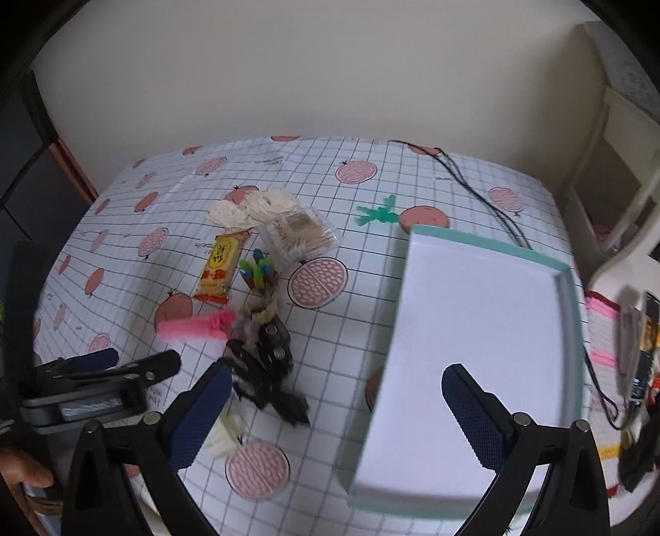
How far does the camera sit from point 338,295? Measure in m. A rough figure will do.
Approx. 0.27 m.
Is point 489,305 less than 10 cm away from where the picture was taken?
Nope.
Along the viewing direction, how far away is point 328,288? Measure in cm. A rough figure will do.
Approx. 28 cm.
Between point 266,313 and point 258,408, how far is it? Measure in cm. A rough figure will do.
Approx. 9 cm.
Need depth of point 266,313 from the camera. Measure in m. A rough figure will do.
Approx. 0.22 m.
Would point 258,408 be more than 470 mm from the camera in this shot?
Nope.
